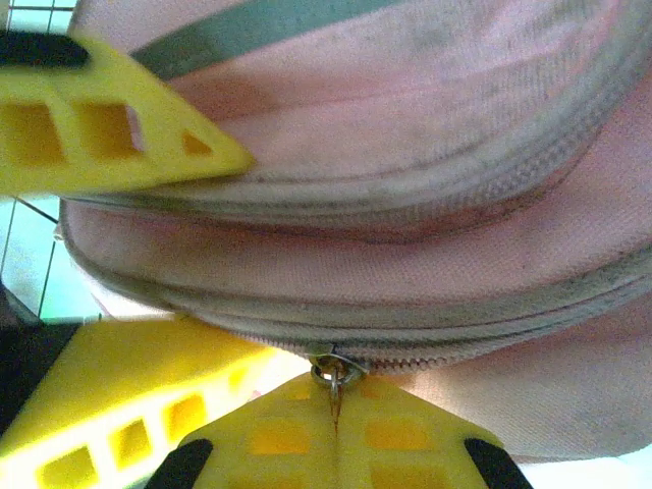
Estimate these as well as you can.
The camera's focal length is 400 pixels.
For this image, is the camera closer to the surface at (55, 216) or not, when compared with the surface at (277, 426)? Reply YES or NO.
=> NO
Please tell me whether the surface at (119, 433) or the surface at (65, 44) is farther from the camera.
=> the surface at (119, 433)
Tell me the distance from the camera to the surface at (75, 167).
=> 7.1 cm
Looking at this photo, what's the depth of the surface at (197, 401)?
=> 9.6 cm
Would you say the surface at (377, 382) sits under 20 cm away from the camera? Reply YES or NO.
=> YES
